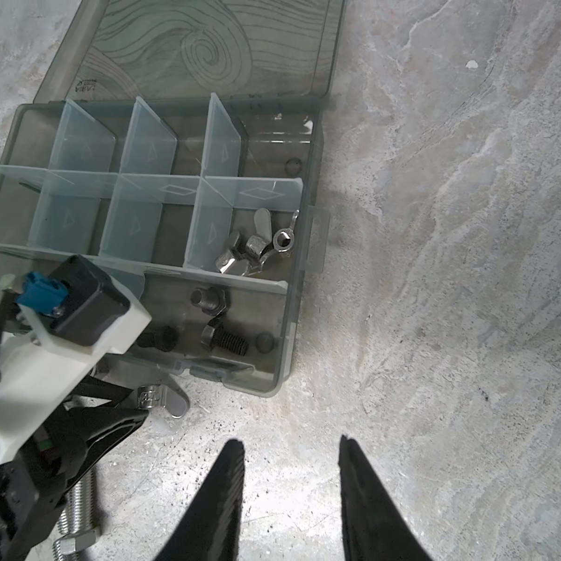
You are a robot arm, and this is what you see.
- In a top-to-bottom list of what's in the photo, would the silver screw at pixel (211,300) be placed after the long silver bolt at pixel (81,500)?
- no
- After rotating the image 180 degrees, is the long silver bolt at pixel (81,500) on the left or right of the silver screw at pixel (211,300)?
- right
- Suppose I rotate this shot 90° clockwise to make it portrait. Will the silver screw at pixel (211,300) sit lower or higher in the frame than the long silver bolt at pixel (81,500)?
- lower
